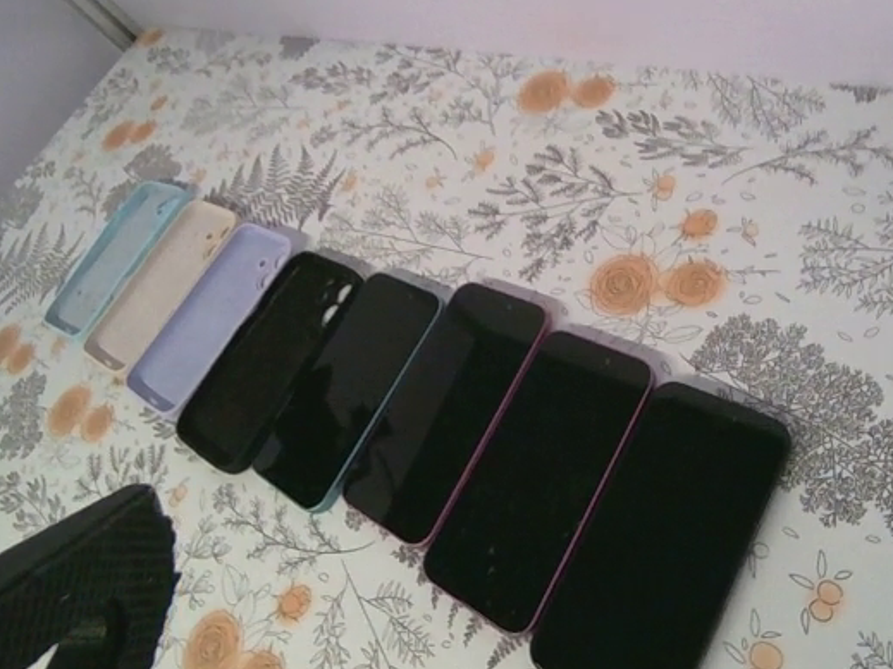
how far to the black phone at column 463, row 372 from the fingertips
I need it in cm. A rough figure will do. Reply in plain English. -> The black phone at column 463, row 372 is 33 cm away.
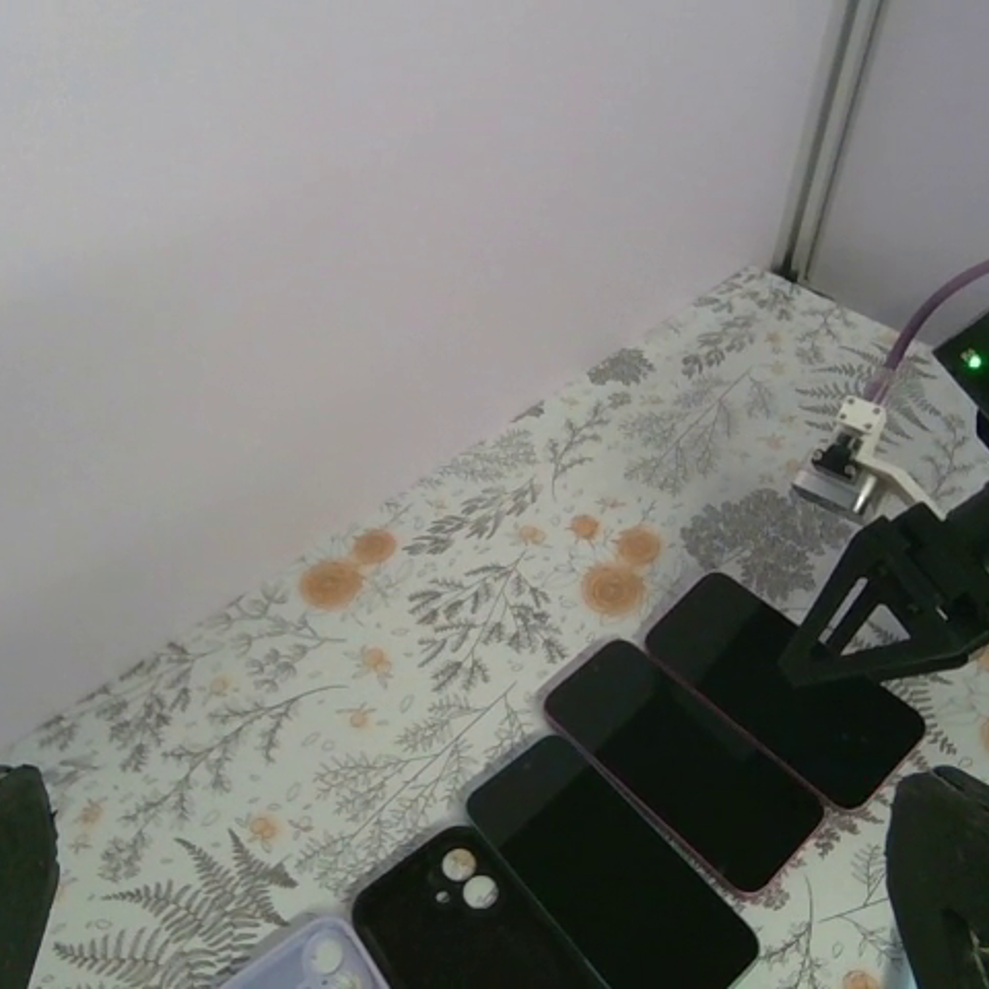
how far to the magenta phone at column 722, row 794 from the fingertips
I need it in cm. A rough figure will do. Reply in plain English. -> The magenta phone at column 722, row 794 is 41 cm away.
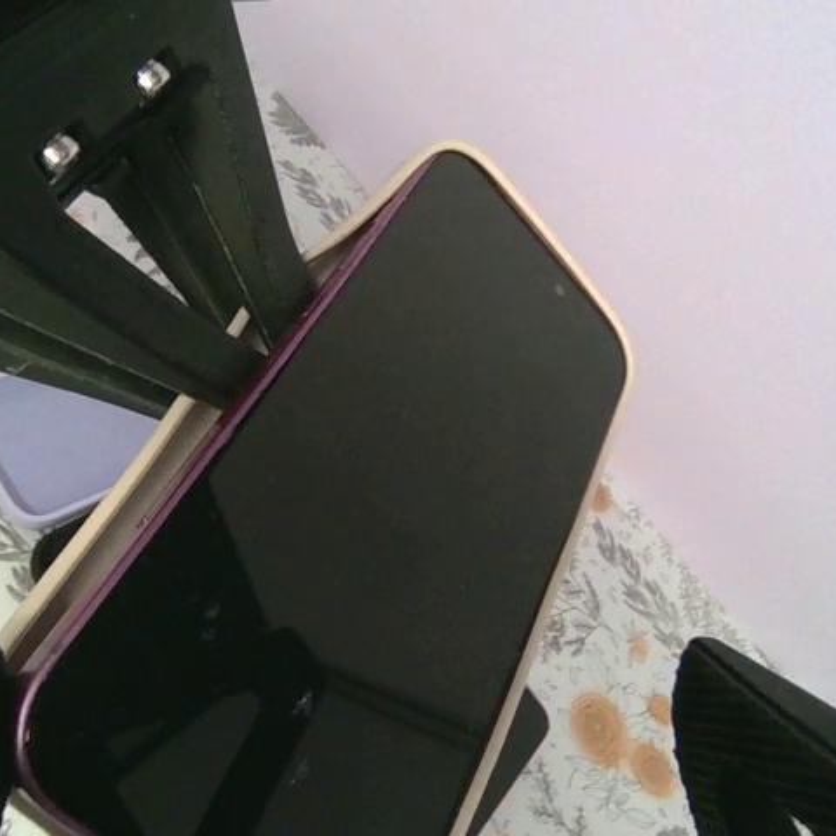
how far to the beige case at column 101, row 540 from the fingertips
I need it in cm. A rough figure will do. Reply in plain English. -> The beige case at column 101, row 540 is 4 cm away.
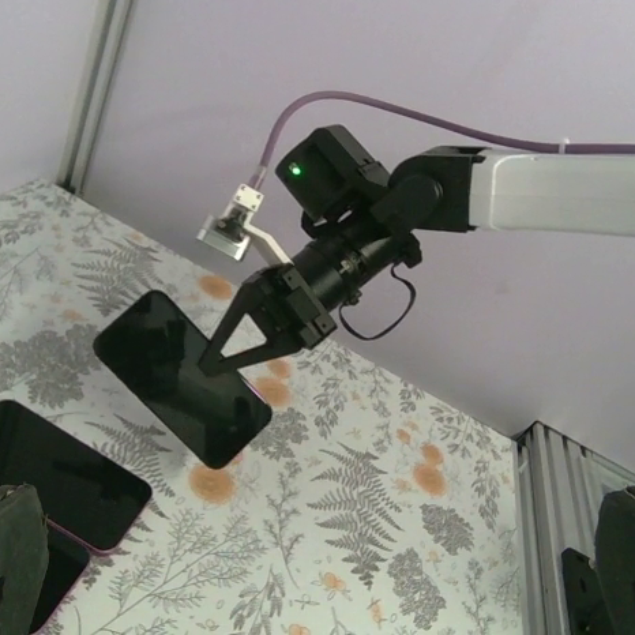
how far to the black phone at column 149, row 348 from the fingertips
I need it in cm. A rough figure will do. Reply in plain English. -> The black phone at column 149, row 348 is 41 cm away.
